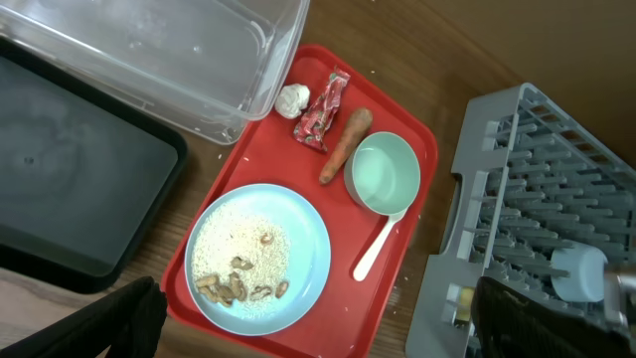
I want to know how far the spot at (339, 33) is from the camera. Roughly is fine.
Its depth is about 51 cm.
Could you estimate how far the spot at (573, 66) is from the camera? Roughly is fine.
63 cm from the camera.
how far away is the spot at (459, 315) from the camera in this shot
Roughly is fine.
The depth is 45 cm.
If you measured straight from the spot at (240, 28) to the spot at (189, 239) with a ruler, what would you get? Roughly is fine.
My estimate is 28 cm.
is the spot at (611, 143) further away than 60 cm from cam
yes
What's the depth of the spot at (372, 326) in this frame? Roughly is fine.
It's roughly 47 cm from the lens.
